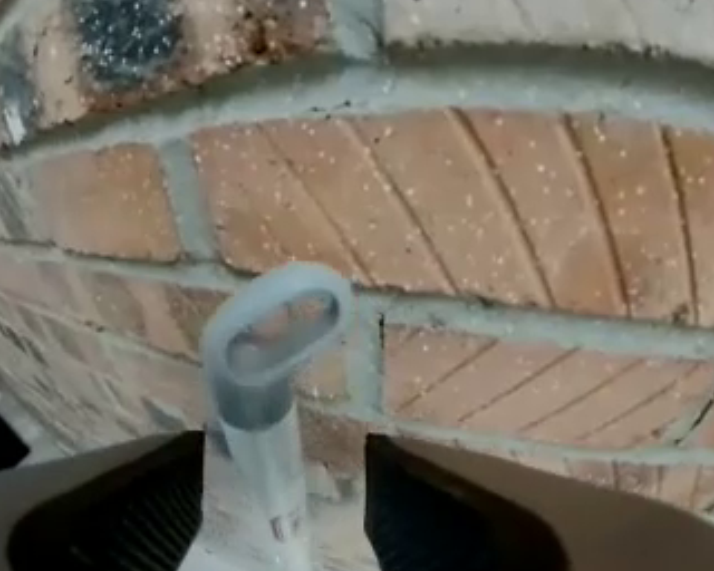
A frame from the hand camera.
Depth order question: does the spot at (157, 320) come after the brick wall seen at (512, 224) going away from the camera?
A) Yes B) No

A)

